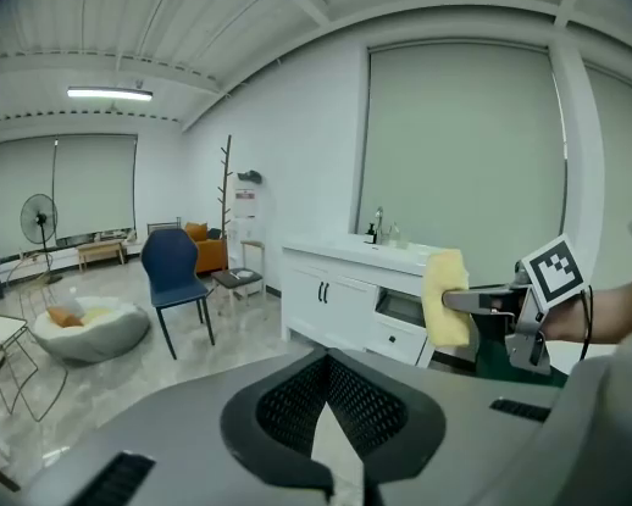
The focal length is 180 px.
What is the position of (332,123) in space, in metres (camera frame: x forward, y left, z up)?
(1.394, -0.134, 1.115)

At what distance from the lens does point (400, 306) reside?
0.99 m

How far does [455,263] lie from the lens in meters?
0.24

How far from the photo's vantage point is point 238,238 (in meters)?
1.89

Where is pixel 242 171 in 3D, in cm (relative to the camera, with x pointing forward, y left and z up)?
(217.6, 95.0, 105.0)

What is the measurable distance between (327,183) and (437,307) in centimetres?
142.8

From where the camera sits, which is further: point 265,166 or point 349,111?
point 265,166

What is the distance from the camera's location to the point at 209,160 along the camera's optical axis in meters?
2.71

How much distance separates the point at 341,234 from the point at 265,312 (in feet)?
3.31

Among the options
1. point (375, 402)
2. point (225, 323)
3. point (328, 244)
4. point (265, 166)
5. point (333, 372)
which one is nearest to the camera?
point (375, 402)

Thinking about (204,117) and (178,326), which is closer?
(178,326)

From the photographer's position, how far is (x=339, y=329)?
1046 mm

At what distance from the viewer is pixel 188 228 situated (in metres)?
2.26

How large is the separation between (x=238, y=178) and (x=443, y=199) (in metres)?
1.91

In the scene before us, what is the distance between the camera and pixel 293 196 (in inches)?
68.35

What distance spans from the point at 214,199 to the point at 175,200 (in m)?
1.81

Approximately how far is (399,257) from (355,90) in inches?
56.53

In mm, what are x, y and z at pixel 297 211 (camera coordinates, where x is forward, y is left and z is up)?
(1734, 182, 398)

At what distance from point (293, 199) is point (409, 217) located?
1.06 metres

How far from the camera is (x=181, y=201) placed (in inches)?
143.53

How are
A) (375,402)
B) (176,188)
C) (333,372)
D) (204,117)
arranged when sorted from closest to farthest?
(375,402)
(333,372)
(204,117)
(176,188)

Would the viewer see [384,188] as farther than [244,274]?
No

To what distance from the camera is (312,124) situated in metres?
1.51
